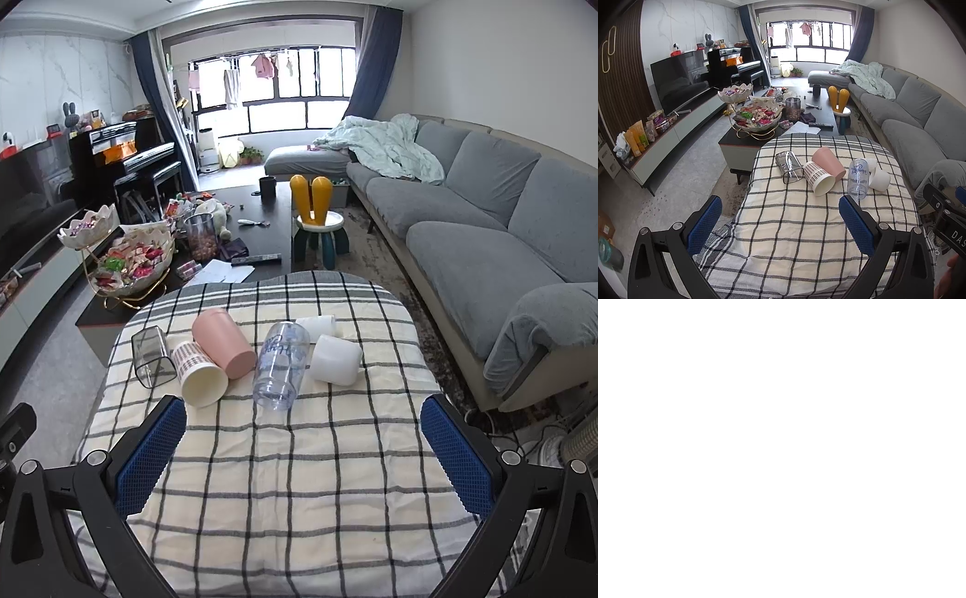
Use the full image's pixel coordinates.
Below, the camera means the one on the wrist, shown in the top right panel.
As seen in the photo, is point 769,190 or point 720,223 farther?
point 720,223

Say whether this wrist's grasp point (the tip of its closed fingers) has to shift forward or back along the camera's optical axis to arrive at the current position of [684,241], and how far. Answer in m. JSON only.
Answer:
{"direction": "back", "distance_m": 0.077}

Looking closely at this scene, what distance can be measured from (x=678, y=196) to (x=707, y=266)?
1.02 m

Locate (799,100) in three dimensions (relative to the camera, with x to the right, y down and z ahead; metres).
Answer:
(0.120, -0.355, 0.844)

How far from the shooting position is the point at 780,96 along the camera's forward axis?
111.0cm

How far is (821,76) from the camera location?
84.64 inches

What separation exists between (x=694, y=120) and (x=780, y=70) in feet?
12.10

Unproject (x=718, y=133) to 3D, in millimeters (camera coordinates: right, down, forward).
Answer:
(-778, -284, 1639)

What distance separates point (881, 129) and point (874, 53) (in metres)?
2.55

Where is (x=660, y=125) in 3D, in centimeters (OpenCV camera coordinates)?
(-118.3, -31.1, 100.1)

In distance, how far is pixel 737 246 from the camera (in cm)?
27.9

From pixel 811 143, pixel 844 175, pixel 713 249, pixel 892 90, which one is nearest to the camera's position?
pixel 713 249

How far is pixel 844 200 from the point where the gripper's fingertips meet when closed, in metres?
0.06

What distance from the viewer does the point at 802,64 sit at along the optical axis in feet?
12.69

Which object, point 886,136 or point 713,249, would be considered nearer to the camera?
point 713,249

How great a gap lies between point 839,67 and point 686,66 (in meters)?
2.81

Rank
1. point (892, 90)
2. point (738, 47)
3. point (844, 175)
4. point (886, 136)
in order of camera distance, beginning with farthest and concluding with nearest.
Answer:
1. point (738, 47)
2. point (892, 90)
3. point (886, 136)
4. point (844, 175)

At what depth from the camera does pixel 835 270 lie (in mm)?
226

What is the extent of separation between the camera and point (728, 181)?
1.06m

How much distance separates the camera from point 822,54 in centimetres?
351.7

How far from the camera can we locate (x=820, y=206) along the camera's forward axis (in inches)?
14.35

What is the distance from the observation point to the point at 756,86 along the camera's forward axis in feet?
9.50

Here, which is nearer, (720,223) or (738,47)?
(720,223)

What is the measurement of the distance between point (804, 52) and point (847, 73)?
2.53 metres

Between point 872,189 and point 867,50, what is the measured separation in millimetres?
3411

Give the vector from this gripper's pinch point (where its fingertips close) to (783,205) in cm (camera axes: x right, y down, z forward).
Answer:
(0.8, 10.0, 24.3)

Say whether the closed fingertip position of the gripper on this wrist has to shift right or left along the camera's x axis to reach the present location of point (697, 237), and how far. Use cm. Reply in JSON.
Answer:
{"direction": "left", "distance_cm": 4.9}
